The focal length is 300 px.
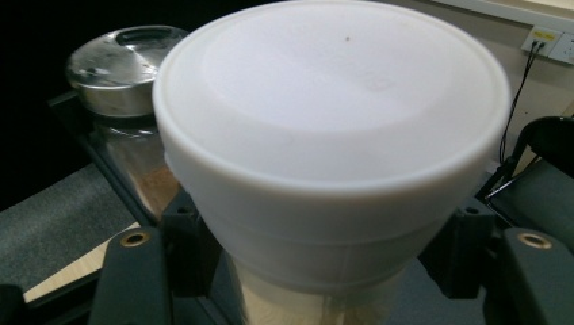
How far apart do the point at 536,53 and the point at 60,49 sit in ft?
5.667

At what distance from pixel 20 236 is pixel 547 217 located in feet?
5.923

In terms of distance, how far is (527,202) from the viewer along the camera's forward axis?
2.655 ft

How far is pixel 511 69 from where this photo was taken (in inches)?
47.90

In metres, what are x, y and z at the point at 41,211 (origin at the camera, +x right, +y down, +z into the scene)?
(-1.047, 0.213, 1.246)

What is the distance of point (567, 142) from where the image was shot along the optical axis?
0.674 metres

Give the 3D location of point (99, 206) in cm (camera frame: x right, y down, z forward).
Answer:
(-81.9, 19.4, 128.1)

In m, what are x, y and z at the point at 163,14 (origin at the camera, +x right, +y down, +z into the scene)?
(-0.478, -0.573, 1.133)

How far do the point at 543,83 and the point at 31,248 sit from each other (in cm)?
213.5

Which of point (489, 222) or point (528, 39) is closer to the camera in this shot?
point (489, 222)

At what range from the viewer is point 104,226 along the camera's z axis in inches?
48.18

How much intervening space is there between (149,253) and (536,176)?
1.071 m

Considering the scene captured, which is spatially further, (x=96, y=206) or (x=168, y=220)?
(x=96, y=206)

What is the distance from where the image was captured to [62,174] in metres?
1.268

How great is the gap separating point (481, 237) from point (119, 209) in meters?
1.446

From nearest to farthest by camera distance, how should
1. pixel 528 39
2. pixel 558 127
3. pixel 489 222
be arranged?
1. pixel 489 222
2. pixel 558 127
3. pixel 528 39

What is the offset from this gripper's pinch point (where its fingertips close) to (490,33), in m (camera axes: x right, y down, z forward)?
(0.819, -0.529, 1.070)

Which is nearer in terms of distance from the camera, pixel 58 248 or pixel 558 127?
pixel 558 127

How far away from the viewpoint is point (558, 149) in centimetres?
69.6

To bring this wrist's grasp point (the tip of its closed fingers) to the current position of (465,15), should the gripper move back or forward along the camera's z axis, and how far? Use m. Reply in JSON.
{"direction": "forward", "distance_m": 1.088}

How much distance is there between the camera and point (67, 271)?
18.83 inches

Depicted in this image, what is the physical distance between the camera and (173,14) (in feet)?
3.804

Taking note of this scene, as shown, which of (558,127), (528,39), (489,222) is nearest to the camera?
(489,222)

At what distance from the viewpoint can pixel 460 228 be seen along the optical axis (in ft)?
0.242

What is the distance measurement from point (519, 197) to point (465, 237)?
3.198 feet

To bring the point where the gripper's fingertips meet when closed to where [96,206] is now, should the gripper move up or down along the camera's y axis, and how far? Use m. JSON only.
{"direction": "down", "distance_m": 0.188}

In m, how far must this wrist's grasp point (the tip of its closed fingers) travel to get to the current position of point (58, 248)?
1.417
